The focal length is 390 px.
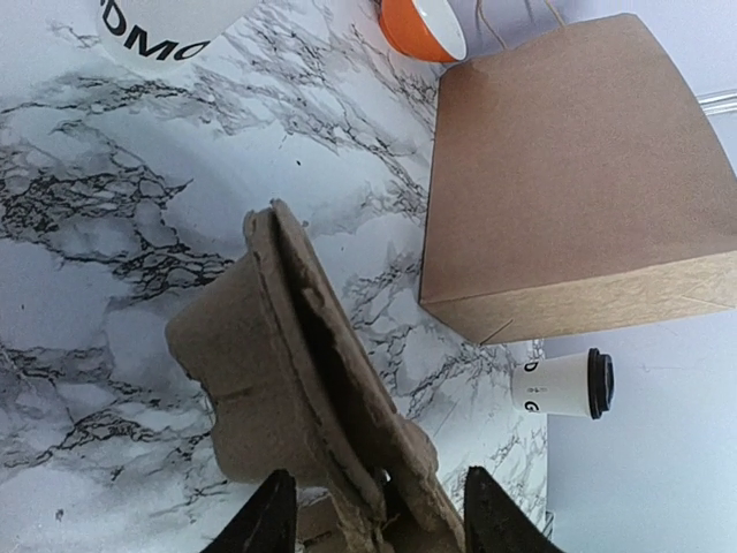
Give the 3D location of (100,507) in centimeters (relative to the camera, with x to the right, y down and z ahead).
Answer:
(-11.3, 9.1, 11.3)

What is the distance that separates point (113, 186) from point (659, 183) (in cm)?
32.4

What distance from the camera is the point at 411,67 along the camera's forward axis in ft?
1.253

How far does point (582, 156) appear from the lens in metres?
0.268

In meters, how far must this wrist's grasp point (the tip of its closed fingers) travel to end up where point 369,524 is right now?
0.025

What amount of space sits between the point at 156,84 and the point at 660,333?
73.7 cm

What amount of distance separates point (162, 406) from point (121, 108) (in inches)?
5.47

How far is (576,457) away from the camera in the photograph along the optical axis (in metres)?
0.600

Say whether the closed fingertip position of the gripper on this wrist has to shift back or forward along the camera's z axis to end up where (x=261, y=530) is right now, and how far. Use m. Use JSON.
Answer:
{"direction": "back", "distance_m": 0.027}

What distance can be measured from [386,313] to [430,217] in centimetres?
11.1

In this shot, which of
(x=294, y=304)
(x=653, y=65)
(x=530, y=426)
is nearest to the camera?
(x=294, y=304)

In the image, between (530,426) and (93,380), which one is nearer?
(93,380)

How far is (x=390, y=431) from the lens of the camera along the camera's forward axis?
94mm

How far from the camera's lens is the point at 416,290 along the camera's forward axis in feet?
1.040

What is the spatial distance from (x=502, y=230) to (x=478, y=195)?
4.7 cm

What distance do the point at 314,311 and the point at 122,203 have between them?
11.4 cm

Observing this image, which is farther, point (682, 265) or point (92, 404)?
point (682, 265)

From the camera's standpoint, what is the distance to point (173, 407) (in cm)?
15.1

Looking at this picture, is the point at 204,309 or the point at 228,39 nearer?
the point at 204,309

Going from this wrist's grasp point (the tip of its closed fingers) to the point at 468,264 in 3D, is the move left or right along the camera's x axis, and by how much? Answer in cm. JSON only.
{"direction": "right", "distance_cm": 7.2}

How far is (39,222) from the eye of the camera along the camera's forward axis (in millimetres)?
114

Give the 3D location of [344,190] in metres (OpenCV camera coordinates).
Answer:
(-0.021, -0.065, 0.264)

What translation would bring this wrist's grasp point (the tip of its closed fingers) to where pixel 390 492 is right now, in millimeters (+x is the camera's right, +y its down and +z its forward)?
(4, 8, 11)

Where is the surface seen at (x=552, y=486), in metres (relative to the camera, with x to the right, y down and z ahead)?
(0.333, 0.383, 0.616)

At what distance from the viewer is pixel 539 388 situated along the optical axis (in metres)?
0.435

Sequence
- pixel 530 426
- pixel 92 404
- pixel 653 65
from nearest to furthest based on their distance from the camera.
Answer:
pixel 92 404 → pixel 653 65 → pixel 530 426

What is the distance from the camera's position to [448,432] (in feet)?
1.074
